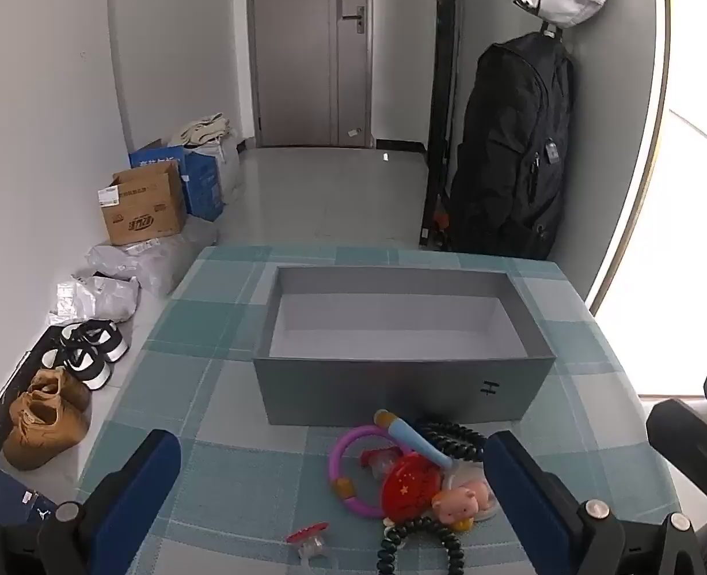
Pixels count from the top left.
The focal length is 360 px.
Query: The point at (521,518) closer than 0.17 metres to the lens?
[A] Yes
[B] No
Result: A
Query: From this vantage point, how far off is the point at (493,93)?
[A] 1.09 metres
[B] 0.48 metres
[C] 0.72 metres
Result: B
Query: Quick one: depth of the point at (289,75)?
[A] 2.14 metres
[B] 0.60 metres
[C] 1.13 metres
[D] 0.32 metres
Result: A
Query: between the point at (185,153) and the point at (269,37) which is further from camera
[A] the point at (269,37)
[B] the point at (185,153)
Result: A
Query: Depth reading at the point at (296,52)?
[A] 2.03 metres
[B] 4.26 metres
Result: A
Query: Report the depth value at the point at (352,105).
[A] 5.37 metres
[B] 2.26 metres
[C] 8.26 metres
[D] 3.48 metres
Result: B
